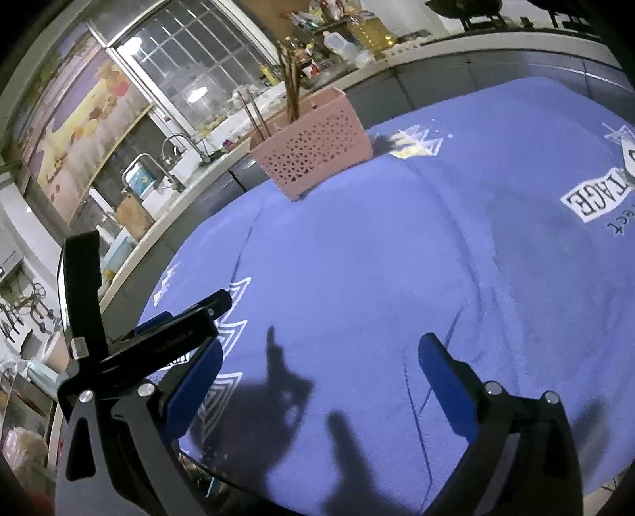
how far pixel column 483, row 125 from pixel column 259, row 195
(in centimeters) 43.8 cm or so.
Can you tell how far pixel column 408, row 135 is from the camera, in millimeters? Around 311 mm.
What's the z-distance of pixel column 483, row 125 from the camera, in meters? Roughly 0.226 m.
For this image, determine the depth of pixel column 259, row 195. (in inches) It's roughly 19.5 in from the lens.
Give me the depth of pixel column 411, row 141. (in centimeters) Close to 29.3 cm.
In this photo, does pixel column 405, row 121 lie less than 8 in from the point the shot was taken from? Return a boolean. false
